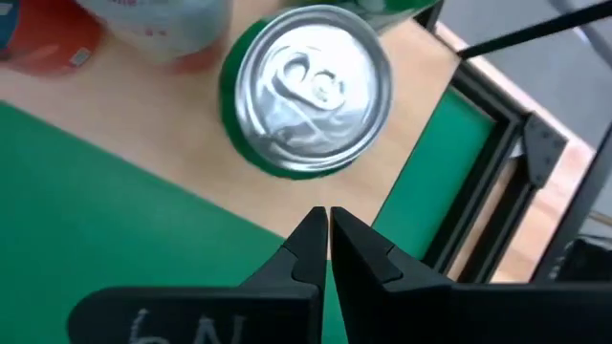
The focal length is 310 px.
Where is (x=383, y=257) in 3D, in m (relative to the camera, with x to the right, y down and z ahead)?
(0.018, 0.019, 0.069)

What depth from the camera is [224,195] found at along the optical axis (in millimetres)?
221

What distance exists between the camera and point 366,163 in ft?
0.81

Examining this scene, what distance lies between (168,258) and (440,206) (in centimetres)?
26.2

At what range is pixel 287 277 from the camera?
2.38 inches

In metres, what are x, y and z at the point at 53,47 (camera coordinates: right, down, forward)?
(-0.121, -0.060, 0.149)

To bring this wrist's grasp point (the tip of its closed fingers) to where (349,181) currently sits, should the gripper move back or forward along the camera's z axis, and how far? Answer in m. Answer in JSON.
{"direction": "forward", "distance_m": 0.135}

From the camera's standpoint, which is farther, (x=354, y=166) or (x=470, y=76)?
(x=470, y=76)

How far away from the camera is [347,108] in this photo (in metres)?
0.11

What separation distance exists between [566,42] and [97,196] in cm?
49.0

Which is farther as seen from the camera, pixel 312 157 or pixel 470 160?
pixel 470 160

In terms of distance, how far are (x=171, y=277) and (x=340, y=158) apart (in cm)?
22.1

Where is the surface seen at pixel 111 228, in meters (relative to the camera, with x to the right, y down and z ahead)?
(-0.153, 0.046, 0.247)

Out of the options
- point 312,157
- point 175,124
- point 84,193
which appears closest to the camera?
point 312,157

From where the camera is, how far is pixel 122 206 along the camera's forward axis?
9.71 inches

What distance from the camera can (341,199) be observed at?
245 millimetres

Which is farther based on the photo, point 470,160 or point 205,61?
point 470,160

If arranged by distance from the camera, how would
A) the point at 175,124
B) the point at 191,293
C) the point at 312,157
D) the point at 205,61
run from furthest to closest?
the point at 175,124 → the point at 205,61 → the point at 312,157 → the point at 191,293

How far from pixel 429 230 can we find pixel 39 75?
1.102 feet

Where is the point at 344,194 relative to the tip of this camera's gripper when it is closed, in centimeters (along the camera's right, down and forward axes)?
(2.1, 0.0, 13.5)

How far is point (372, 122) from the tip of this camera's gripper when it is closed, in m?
0.04

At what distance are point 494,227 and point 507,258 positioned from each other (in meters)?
0.04

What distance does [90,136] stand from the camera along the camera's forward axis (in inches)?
7.72

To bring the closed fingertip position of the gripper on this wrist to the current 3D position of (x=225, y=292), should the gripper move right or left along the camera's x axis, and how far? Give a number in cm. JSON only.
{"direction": "left", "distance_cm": 2.0}

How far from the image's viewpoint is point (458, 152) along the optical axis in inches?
12.50

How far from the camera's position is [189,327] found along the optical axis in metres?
0.04

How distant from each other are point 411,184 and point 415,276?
0.26m
